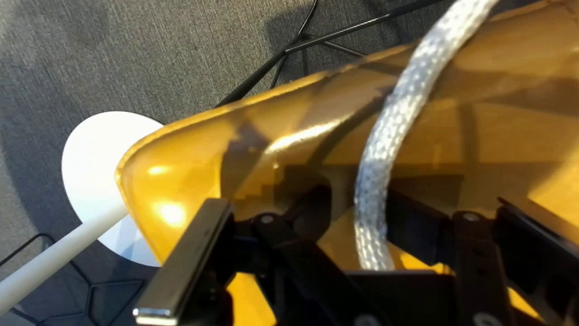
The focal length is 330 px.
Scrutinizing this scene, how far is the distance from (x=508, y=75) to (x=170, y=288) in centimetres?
13.9

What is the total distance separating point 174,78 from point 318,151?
90.1 cm

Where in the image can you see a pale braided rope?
(389, 144)

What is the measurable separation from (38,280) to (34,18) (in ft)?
2.463

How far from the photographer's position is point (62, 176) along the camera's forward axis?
3.923 ft

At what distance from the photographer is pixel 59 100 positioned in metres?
1.075

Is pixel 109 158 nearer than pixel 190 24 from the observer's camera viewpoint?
No

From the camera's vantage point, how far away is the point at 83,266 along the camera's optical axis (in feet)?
4.433

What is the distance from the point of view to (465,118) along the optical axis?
136 millimetres

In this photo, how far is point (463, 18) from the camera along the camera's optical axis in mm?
127

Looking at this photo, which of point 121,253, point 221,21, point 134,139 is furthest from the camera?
point 121,253

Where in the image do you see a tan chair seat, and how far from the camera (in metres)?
(271, 131), 0.158 metres

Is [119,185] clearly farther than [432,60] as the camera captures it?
Yes

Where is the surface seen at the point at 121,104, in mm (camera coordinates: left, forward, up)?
(515, 1027, 181)

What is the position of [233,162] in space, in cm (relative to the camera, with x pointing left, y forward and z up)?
(2.7, 16.3, 0.0)

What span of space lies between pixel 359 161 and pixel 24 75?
130.7 cm

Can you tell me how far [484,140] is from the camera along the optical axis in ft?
0.450

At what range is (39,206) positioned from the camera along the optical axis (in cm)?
127.9

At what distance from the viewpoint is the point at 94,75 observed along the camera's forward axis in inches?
39.80
